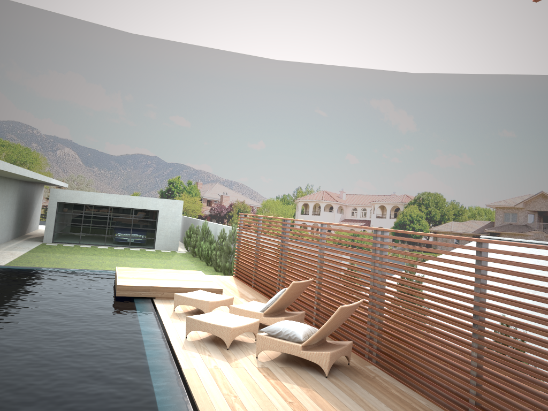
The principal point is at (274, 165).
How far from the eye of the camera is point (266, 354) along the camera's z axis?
20.0ft

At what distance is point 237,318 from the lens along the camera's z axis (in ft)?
22.1

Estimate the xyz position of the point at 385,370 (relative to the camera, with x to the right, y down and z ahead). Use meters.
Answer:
(1.36, 2.50, 5.78)

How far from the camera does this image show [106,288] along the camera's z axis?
378 inches

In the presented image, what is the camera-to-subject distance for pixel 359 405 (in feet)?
15.3

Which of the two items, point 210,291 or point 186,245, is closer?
point 210,291

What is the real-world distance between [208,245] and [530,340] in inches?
681

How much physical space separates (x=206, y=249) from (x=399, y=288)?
15232 mm

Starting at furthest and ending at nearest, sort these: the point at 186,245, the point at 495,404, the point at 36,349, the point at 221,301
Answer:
the point at 186,245
the point at 221,301
the point at 36,349
the point at 495,404

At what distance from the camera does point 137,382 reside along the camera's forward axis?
4746 mm

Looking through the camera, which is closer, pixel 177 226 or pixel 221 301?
pixel 221 301

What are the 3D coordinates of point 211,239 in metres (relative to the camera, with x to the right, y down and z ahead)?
(-2.70, 3.19, 20.45)

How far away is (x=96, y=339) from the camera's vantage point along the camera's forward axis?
609 cm

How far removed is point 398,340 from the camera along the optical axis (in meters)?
5.59

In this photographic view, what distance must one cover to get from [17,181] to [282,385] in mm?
22571

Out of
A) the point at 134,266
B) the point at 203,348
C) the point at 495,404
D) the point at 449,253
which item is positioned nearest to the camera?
the point at 495,404

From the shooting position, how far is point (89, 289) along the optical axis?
932cm

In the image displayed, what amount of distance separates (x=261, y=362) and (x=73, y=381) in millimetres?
2136

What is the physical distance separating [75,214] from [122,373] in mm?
21516

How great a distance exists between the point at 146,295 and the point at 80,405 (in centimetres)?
483

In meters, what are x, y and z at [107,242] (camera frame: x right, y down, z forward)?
(-8.81, 4.05, 25.07)

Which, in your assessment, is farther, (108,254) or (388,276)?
(108,254)

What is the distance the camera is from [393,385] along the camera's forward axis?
5.34 m
